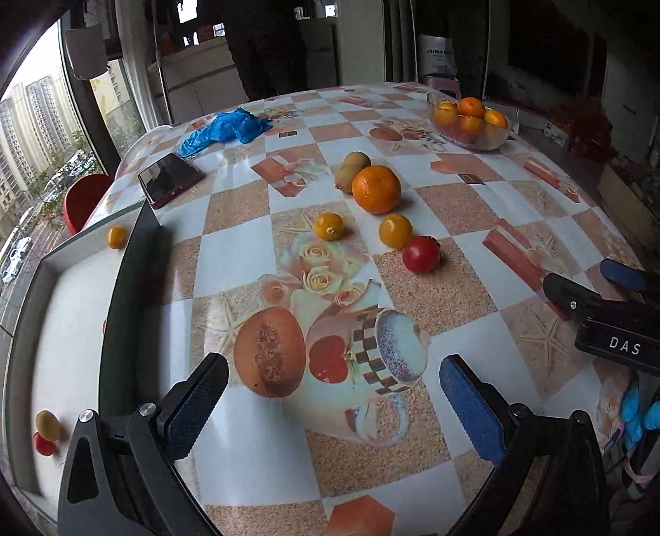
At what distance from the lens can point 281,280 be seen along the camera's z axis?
161mm

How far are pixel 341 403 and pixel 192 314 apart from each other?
11.0cm

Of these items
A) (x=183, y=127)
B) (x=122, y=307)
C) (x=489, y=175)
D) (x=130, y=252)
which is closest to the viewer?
(x=122, y=307)

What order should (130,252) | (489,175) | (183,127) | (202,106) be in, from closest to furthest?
(130,252)
(489,175)
(183,127)
(202,106)

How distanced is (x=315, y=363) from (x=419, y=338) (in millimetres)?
58

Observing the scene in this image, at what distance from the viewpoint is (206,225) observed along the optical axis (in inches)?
8.02

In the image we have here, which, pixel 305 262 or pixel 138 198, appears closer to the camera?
pixel 305 262

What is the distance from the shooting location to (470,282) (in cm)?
14.9

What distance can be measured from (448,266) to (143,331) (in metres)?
0.218

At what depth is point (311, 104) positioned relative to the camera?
41.0cm

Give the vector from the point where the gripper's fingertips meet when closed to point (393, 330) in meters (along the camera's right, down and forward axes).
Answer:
(0.034, -0.008, 0.005)

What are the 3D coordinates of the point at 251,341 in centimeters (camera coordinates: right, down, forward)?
(-4.6, 3.3, 13.7)

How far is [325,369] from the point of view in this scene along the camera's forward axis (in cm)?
12.6

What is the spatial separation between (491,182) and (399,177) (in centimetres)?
10.6

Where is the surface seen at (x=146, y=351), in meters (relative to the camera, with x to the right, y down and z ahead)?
(-0.126, 0.047, 0.134)

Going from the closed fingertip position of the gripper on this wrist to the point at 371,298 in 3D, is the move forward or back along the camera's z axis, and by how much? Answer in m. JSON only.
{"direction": "forward", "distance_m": 0.019}

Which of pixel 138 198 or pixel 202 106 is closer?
pixel 138 198

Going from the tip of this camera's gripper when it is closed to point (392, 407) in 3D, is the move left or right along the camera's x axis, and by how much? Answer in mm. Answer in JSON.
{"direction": "right", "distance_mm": 29}

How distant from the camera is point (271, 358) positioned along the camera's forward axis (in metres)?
0.131

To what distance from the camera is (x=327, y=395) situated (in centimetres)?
11.8

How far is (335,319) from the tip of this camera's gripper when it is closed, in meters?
0.018

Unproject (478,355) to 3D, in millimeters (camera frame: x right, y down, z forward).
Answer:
(81, 41, 120)

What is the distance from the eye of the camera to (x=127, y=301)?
133mm

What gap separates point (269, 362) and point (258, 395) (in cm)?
1.9

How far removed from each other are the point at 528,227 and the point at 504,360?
13.8 cm

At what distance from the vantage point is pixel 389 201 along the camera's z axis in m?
0.175

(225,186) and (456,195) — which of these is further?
(225,186)
